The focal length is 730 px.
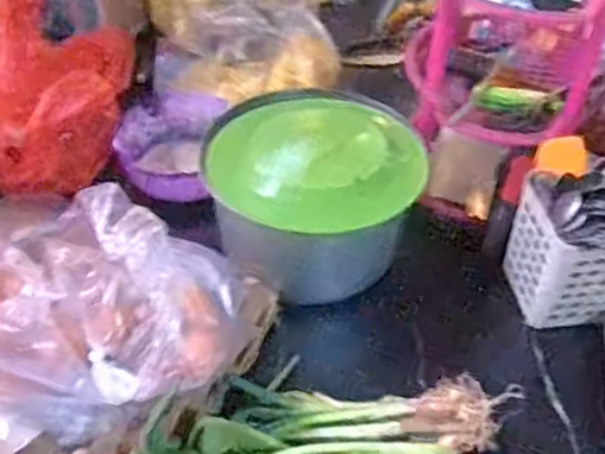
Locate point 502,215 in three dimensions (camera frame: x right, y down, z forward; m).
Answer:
(0.224, -0.013, 0.823)

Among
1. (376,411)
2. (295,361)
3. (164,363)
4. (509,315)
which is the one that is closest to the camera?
(164,363)

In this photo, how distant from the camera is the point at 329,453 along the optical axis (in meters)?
0.627

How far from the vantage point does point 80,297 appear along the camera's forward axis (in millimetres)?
631

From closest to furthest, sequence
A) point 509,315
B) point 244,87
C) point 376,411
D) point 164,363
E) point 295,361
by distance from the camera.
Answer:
point 164,363
point 376,411
point 295,361
point 509,315
point 244,87

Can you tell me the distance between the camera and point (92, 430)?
61.2 cm

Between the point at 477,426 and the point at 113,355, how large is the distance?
32.9 cm

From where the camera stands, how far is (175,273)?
0.598 meters

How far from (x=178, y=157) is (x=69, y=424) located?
1.285 feet

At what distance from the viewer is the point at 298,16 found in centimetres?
105.9

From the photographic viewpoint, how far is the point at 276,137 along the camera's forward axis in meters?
0.739

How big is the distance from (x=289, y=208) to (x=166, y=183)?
18.6cm

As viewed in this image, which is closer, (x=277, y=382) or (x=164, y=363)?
(x=164, y=363)

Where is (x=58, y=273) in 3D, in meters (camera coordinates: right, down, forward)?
(-0.212, 0.041, 0.632)

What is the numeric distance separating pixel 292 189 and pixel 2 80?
359 mm

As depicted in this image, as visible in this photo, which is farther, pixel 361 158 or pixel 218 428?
pixel 361 158

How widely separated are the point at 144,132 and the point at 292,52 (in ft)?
0.801

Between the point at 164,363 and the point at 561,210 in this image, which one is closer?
the point at 164,363

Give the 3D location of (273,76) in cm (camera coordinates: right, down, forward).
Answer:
(-3.9, -20.3, 98.4)

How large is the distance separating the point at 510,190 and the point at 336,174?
21.2 cm

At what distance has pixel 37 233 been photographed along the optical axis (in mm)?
686

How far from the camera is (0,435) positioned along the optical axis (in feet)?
1.974

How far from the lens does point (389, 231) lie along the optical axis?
81.8 centimetres
